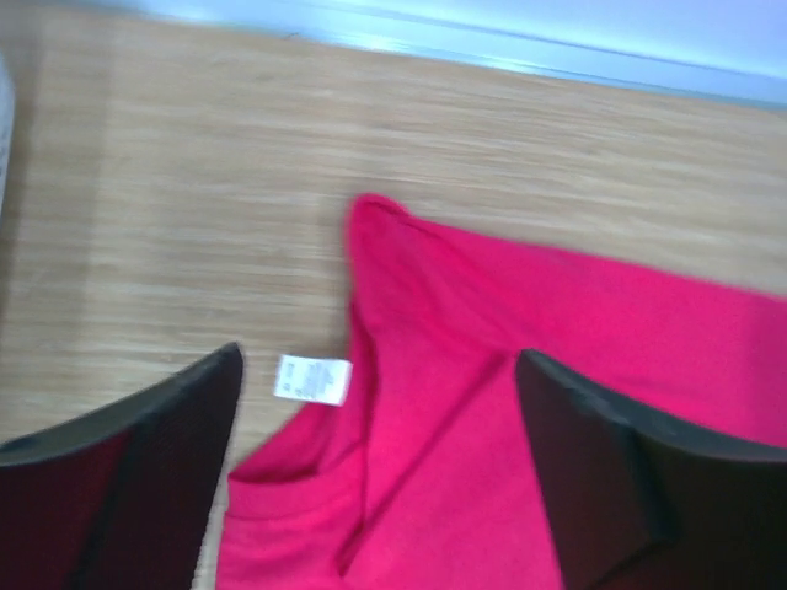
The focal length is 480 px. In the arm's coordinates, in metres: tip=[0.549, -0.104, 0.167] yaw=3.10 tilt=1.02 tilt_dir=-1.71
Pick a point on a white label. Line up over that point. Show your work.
White label: pixel (304, 380)
Where the gripper would land: (347, 359)
Offset right in the image ~ -0.026 m
Offset up in the image ~ -0.012 m
Image right, in the arm's axes = (cos(yaw), sin(yaw)) = (cos(3.10), sin(3.10)) = (-0.999, 0.042)
Image up, in the arm's axes = (-sin(yaw), cos(yaw)) = (-0.042, -0.999)
Move = offset right * image right + offset up * image up = -0.026 * (-0.999, 0.042) + (-0.012) * (-0.042, -0.999) = (0.026, 0.011) m
New position = tip + move = (0.549, -0.104) + (0.026, 0.011) = (0.575, -0.093) m
Distance to move = sqrt(0.026**2 + 0.011**2) = 0.028 m
Lined up before moving (within 0.02 m)? 0.028 >= 0.02, so no
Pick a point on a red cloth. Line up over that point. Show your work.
Red cloth: pixel (402, 488)
Where the gripper would land: (347, 359)
Offset right in the image ~ 0.034 m
Offset up in the image ~ -0.077 m
Image right, in the arm's axes = (cos(yaw), sin(yaw)) = (cos(3.10), sin(3.10)) = (-0.999, 0.042)
Image up, in the arm's axes = (-sin(yaw), cos(yaw)) = (-0.042, -0.999)
Move = offset right * image right + offset up * image up = 0.034 * (-0.999, 0.042) + (-0.077) * (-0.042, -0.999) = (-0.031, 0.078) m
New position = tip + move = (0.549, -0.104) + (-0.031, 0.078) = (0.518, -0.026) m
Distance to move = sqrt((-0.031)**2 + 0.078**2) = 0.084 m
Lined up before moving (within 0.02 m)? 0.084 >= 0.02, so no
